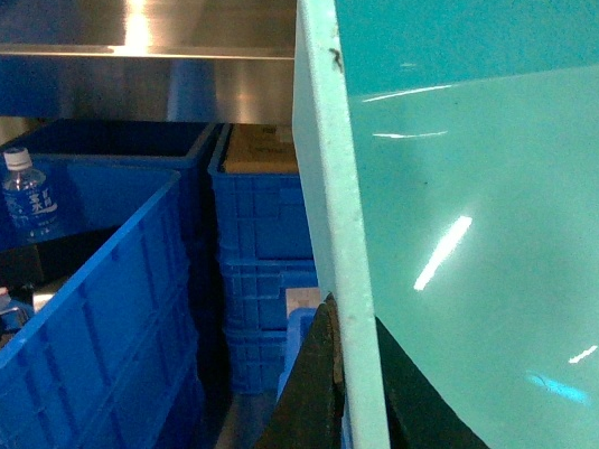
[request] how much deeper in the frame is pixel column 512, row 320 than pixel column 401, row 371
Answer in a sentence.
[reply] The gap is 8.6 cm.
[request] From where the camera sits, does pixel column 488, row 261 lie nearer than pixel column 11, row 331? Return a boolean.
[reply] True
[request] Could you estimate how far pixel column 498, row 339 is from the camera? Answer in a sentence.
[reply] I'd estimate 16.1 cm.
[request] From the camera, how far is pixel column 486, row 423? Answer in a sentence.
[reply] It's roughly 15.4 cm from the lens.
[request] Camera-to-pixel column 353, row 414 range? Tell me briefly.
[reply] Roughly 7.1 cm.
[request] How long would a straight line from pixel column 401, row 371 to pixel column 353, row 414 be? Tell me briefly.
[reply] About 1.1 cm apart.
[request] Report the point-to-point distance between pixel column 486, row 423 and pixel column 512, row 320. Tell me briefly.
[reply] Roughly 3.6 cm in a straight line.
